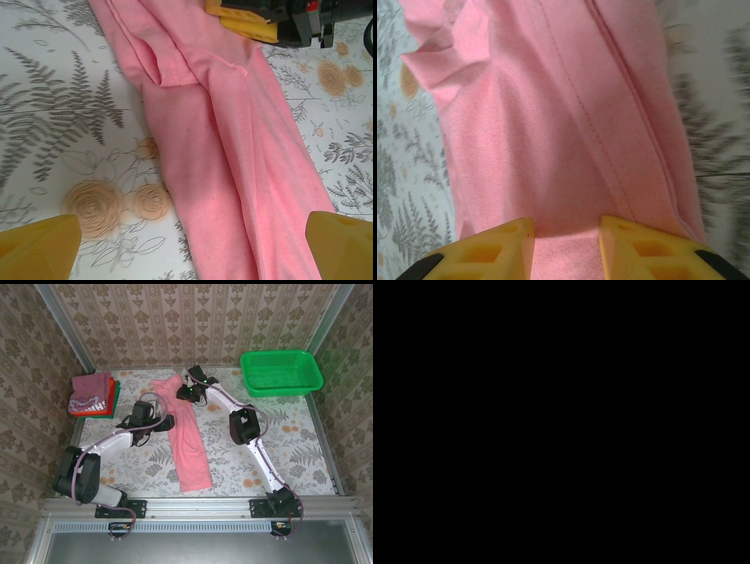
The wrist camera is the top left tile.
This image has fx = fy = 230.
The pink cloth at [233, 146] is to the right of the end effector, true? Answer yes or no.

yes

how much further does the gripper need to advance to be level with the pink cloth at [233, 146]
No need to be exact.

About 9 centimeters.

